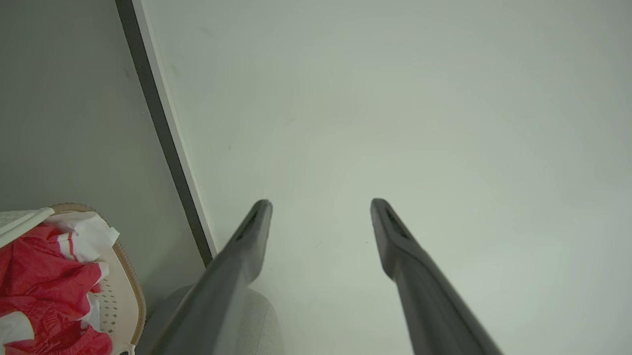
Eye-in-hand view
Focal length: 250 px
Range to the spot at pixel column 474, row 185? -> 26.8 inches
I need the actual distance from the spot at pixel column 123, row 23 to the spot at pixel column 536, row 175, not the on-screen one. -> 43.4 inches
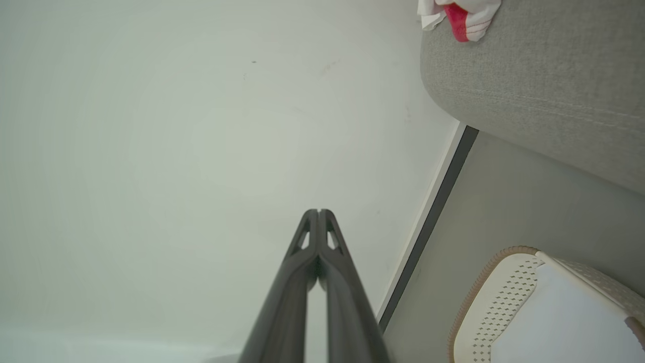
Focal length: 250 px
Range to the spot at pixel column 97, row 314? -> 33.1 inches
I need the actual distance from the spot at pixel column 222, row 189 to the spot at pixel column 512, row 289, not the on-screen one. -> 26.2 inches
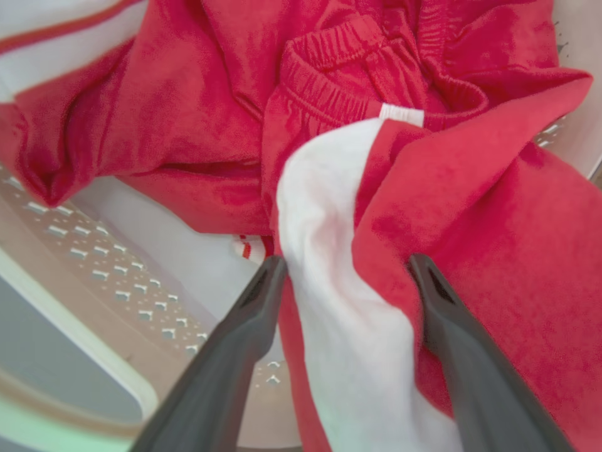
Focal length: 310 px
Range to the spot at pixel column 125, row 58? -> 5.6 inches
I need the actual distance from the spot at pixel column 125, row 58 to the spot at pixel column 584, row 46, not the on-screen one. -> 9.3 inches
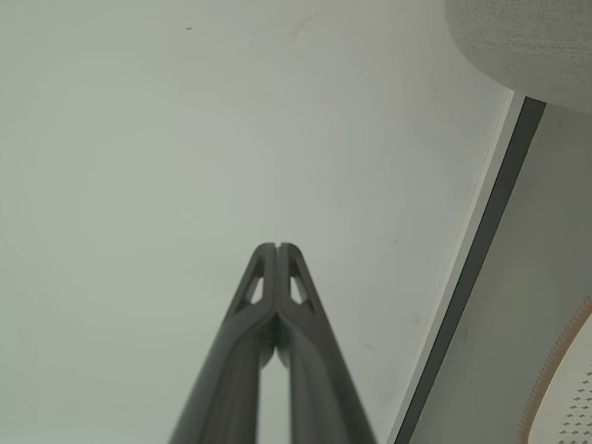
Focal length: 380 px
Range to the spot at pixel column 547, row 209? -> 25.1 inches
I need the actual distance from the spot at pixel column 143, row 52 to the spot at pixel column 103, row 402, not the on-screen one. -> 30.8 inches
